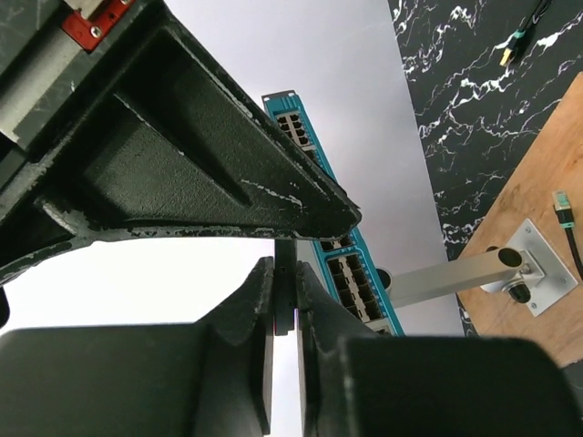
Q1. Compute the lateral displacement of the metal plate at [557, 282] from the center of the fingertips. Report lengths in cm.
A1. 32.7 cm to the right

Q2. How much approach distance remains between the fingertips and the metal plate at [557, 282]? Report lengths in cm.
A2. roughly 14.3 cm

